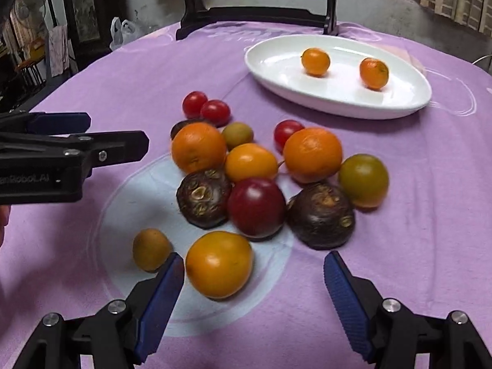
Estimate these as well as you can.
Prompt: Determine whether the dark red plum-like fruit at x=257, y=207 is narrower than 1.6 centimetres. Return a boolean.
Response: False

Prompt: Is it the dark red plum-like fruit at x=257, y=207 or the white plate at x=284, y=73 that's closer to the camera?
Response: The dark red plum-like fruit, by the look of it.

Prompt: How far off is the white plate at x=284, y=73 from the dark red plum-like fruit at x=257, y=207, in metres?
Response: 0.243 metres or so.

